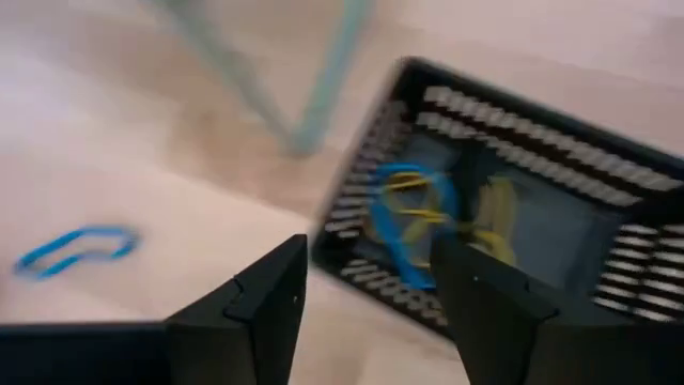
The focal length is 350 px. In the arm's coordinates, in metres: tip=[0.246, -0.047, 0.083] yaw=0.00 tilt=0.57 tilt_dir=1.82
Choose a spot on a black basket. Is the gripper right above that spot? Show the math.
Black basket: pixel (609, 172)
Spot straight below the gripper: (384, 253)
Gap right in the picture ≈ 0.111 m
Gap up in the picture ≈ 0.038 m
Picture right, in the arm's axes = (cos(yaw), sin(yaw)) = (cos(0.00), sin(0.00)) = (1.000, 0.000)
Picture up, in the arm's axes = (-sin(yaw), cos(yaw)) = (0.000, 1.000)
Move = gap right × picture right + gap up × picture up = 0.111 × (1.000, 0.000) + 0.038 × (0.000, 1.000) = (0.111, 0.038) m
New position = tip + move = (0.246, -0.047) + (0.111, 0.038) = (0.357, -0.009) m
Distance to move = √(0.111² + 0.038²) = 0.117 m
Lined up (within 0.02 m)? 0.117 ≥ 0.02, so no
